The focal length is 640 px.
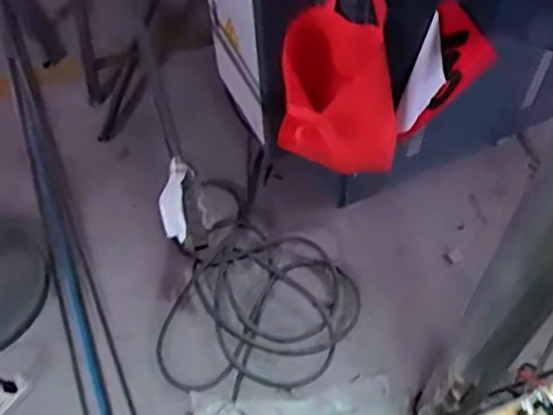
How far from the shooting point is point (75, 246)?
1927 millimetres

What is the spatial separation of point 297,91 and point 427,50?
29.5 cm

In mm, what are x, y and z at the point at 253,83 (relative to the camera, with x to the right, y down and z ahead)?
(-56, -305, 1576)

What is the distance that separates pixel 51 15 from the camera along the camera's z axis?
253.6 cm

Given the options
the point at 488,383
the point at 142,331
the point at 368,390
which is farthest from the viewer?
the point at 142,331

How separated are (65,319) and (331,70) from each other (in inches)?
40.53

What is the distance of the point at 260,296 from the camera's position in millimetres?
1788

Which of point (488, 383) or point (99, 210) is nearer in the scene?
point (488, 383)

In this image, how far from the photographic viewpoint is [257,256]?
6.075 ft

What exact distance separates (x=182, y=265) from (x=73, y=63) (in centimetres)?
96.5

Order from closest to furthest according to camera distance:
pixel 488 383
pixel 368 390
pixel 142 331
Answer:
1. pixel 488 383
2. pixel 368 390
3. pixel 142 331

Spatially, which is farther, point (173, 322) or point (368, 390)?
point (173, 322)

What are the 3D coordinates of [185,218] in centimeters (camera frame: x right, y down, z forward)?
(-17.7, 2.1, 128.1)

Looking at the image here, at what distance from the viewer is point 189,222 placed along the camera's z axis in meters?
1.291

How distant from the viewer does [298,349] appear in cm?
170.2

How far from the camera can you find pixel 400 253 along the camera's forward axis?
1835 mm

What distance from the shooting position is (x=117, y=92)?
219.9cm

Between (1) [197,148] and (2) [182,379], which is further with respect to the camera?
(1) [197,148]

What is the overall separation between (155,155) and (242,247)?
48.1 cm

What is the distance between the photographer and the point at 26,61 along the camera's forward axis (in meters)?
2.300

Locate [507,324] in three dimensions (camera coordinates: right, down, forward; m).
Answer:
(0.306, 0.155, 0.822)

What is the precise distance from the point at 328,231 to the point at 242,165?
1.200 feet

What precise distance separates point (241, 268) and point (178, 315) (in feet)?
0.695
